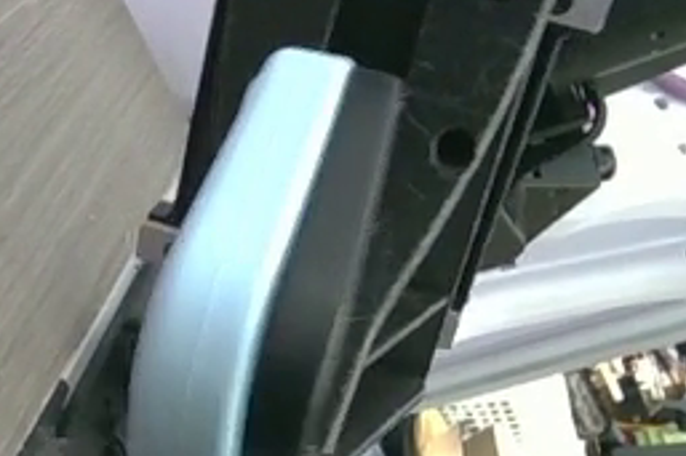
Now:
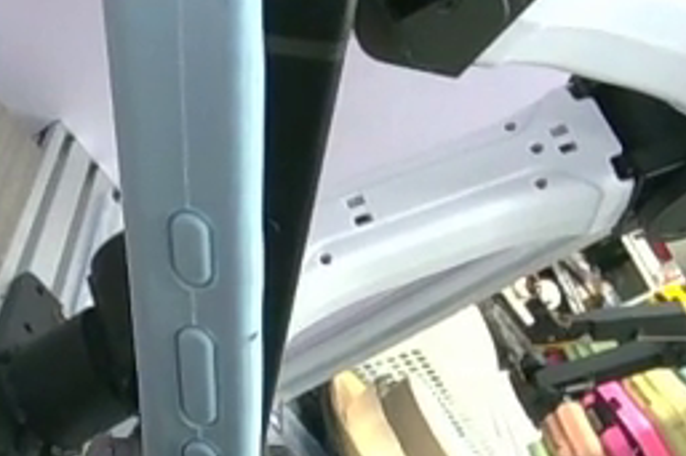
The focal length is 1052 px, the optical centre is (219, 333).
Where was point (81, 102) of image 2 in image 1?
hidden
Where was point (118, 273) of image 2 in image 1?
hidden
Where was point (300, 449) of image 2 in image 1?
out of view
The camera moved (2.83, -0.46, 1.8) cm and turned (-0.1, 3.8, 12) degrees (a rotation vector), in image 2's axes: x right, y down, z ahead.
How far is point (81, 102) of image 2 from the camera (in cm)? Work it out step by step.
In image 1: hidden, so can't triangulate
Depth by eye ≈ 79.0 cm
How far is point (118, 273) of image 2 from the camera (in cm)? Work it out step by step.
In image 1: hidden, so can't triangulate
Depth by eye ≈ 49.8 cm
